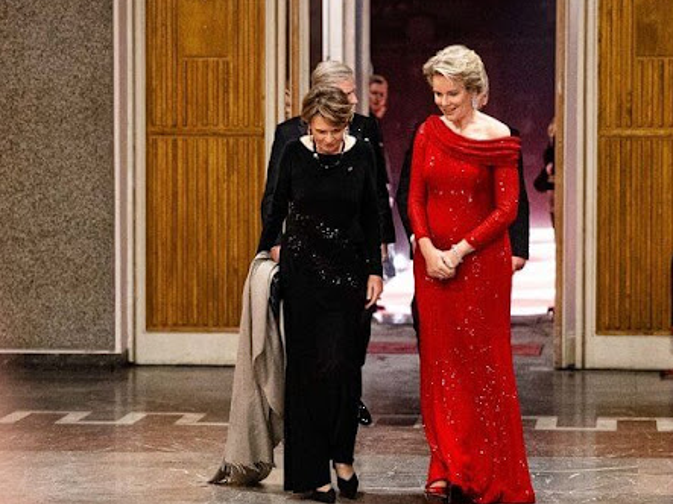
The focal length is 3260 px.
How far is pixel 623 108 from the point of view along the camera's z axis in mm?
16239

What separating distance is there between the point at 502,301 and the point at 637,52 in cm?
599

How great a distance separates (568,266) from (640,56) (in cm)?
113

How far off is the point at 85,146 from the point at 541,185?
212 inches

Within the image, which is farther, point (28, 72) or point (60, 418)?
point (28, 72)

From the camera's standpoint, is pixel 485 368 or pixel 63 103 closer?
pixel 485 368

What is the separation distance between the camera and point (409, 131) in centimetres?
2959

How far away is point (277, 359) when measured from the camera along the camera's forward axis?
35.0ft

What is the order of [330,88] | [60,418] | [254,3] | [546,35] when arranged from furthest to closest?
[546,35], [254,3], [60,418], [330,88]

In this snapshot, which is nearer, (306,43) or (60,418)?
(60,418)

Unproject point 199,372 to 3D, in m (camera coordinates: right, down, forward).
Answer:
(-0.69, 0.61, 16.47)

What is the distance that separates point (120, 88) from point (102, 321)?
1.21 m

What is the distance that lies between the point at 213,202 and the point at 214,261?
12.0 inches

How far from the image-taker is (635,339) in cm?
1645

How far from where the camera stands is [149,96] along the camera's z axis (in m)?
16.7

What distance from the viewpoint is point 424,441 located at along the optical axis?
12.7 metres

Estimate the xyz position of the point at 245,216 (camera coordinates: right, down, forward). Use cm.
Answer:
(-47, -18, 1665)

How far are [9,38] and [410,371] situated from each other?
267 centimetres

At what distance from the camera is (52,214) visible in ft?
55.1

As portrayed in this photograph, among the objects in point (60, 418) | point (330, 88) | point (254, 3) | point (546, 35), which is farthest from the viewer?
point (546, 35)

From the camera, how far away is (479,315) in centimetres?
1034

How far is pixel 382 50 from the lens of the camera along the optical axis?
29562mm

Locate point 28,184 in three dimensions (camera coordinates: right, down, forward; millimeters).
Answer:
(-1587, -348, 16770)
